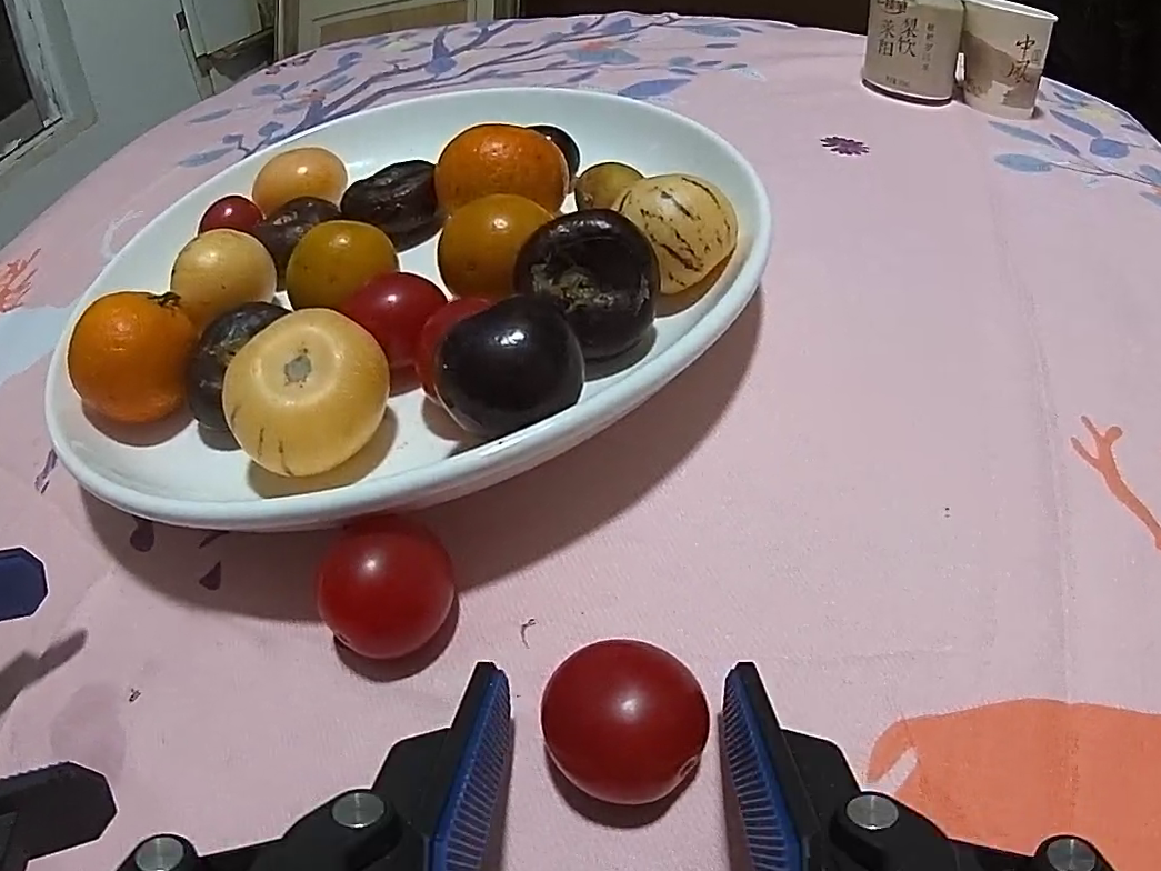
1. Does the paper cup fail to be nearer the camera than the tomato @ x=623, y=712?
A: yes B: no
A
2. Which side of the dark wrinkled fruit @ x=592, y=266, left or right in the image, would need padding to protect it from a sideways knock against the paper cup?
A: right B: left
A
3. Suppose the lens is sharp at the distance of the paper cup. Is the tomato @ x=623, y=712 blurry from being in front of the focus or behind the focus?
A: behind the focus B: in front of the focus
B
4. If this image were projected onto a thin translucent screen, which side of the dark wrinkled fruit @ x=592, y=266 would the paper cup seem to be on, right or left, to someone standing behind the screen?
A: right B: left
B
